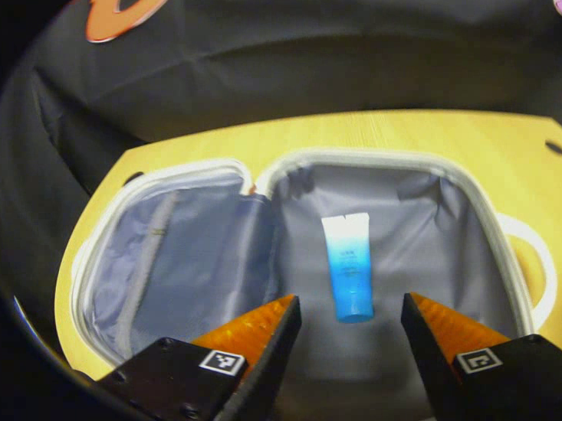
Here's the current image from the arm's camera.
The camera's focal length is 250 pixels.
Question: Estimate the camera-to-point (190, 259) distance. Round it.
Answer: 9 inches

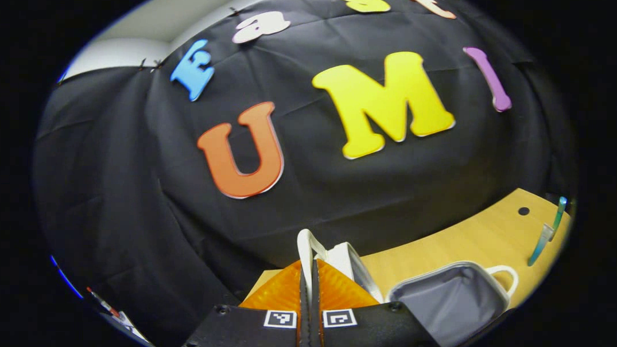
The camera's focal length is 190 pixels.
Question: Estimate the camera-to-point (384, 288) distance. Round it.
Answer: 13 inches

